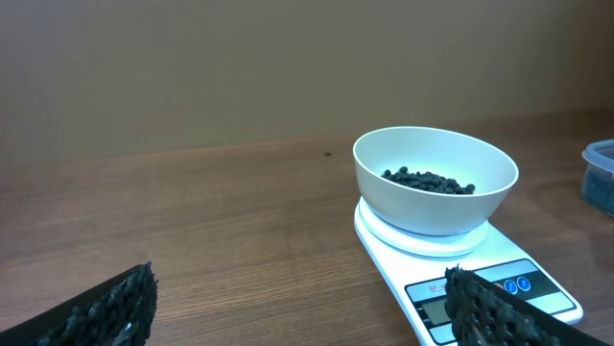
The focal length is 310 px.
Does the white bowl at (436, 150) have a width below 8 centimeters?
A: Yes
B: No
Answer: B
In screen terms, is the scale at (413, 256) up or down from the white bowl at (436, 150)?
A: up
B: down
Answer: B
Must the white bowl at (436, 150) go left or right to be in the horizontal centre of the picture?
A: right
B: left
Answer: B
